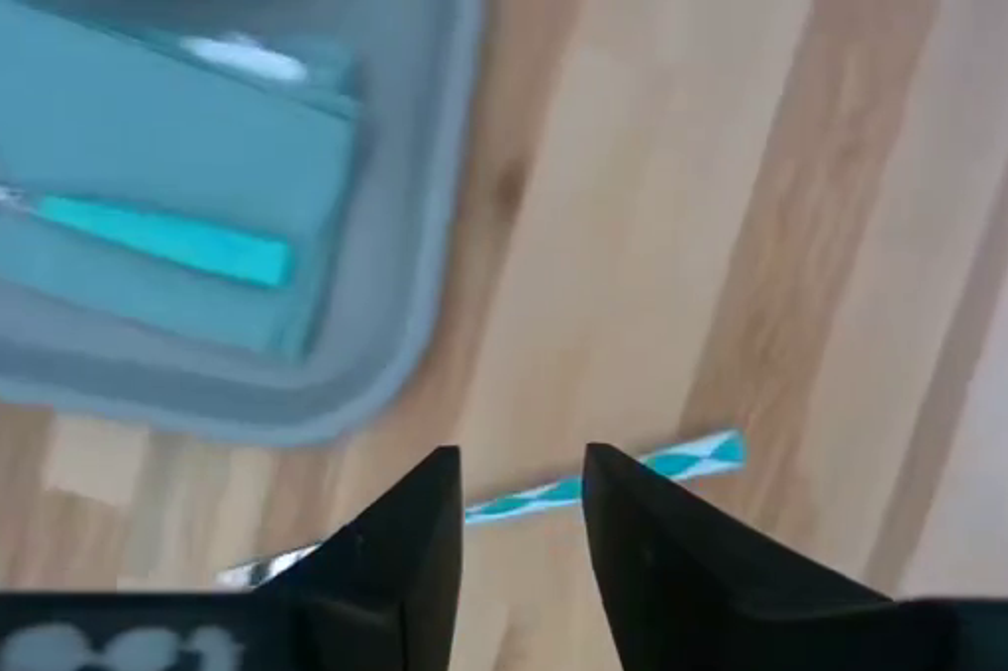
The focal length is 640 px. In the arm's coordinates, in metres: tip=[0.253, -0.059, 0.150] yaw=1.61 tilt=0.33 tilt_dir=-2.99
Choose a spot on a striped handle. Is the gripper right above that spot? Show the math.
Striped handle: pixel (696, 458)
Where the gripper would land: (510, 400)
Gap right in the image ≈ 0.075 m
Gap up in the image ≈ -0.023 m
Image right, in the arm's axes = (cos(yaw), sin(yaw)) = (cos(1.61), sin(1.61)) = (-0.039, 0.999)
Image up, in the arm's axes = (-sin(yaw), cos(yaw)) = (-0.999, -0.039)
Move = gap right × image right + gap up × image up = 0.075 × (-0.039, 0.999) + (-0.023) × (-0.999, -0.039) = (0.020, 0.076) m
New position = tip + move = (0.253, -0.059) + (0.020, 0.076) = (0.273, 0.017) m
Distance to move = √(0.020² + 0.076²) = 0.079 m
Lined up (within 0.02 m)? 0.079 ≥ 0.02, so no
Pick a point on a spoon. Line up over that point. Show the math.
Spoon: pixel (70, 214)
Where the gripper would land: (510, 400)
Gap right in the image ≈ -0.181 m
Gap up in the image ≈ 0.078 m
Image right, in the arm's axes = (cos(yaw), sin(yaw)) = (cos(1.61), sin(1.61)) = (-0.039, 0.999)
Image up, in the arm's axes = (-sin(yaw), cos(yaw)) = (-0.999, -0.039)
Move = gap right × image right + gap up × image up = -0.181 × (-0.039, 0.999) + 0.078 × (-0.999, -0.039) = (-0.071, -0.184) m
New position = tip + move = (0.253, -0.059) + (-0.071, -0.184) = (0.182, -0.243) m
Distance to move = √((-0.071)² + (-0.184)²) = 0.197 m
Already lined up (within 0.02 m)? 0.197 ≥ 0.02, so no
